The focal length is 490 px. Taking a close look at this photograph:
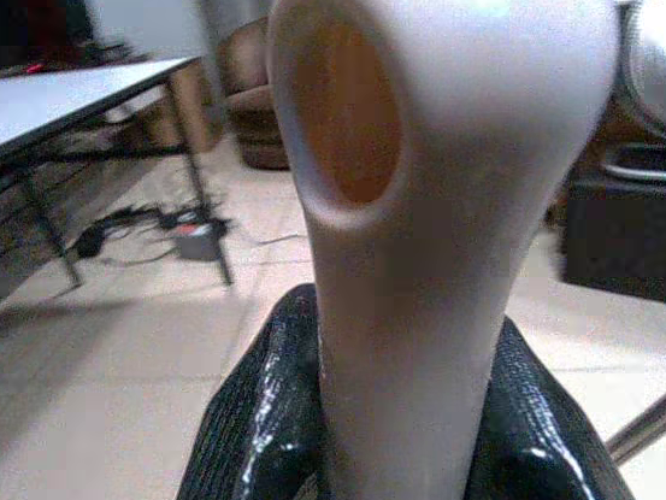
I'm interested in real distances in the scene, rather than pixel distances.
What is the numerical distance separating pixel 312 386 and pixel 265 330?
0.015 meters

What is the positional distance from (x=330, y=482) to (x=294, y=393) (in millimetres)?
15

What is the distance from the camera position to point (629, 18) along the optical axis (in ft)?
3.293

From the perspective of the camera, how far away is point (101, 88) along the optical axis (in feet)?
3.194

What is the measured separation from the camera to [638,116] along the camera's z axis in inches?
40.34

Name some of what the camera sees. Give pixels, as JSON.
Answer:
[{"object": "pale dustpan grip", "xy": [432, 211]}]

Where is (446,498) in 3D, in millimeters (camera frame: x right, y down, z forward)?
(14, 31, 61)

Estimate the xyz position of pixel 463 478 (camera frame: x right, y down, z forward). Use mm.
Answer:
(17, 29, 62)

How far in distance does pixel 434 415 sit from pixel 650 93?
119.3 cm

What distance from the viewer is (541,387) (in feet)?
0.204

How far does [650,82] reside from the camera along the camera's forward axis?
0.996 meters

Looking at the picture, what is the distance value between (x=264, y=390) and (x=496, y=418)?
0.029m

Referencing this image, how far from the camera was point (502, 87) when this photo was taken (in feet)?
0.151

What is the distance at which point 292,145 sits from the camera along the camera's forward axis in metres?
0.063

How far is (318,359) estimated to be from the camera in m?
0.064
